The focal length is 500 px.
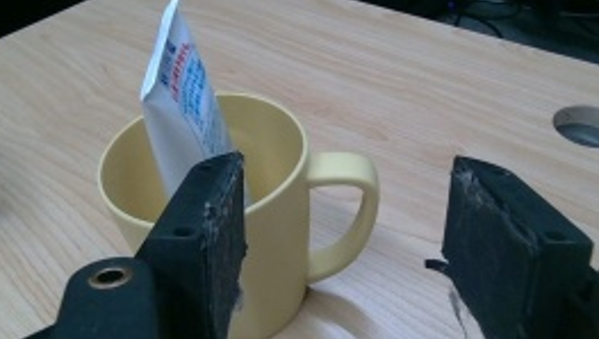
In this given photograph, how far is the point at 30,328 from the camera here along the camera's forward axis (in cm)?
26.7

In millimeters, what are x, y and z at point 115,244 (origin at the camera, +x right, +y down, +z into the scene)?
(-114, 46, 306)

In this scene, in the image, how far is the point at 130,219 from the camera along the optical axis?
7.08 inches

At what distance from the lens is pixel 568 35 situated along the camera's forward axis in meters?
1.634

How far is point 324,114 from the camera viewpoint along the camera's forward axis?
383 mm

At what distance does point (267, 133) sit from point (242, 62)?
233 mm

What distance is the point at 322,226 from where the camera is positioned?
30.1cm

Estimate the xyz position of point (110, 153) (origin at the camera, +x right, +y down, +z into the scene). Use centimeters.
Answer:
(-8.0, -0.7, 21.2)

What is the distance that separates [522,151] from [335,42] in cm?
20.6

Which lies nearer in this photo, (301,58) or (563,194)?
(563,194)

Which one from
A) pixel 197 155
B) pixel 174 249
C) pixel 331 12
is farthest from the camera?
pixel 331 12

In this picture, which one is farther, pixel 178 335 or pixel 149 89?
pixel 149 89

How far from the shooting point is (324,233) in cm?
29.7

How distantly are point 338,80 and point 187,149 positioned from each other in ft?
0.901

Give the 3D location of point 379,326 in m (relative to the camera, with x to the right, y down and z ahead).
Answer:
(0.040, 0.080, 0.249)

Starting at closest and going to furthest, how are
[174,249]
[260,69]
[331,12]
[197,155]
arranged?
1. [174,249]
2. [197,155]
3. [260,69]
4. [331,12]

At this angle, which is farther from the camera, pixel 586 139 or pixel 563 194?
pixel 586 139

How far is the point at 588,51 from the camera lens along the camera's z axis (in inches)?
61.32

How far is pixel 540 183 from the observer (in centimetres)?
31.0

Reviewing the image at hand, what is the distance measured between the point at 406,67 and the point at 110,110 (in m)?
0.252

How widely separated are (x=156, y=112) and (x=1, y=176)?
284 mm

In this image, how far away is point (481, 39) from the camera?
44.5cm

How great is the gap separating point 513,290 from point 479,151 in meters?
0.276
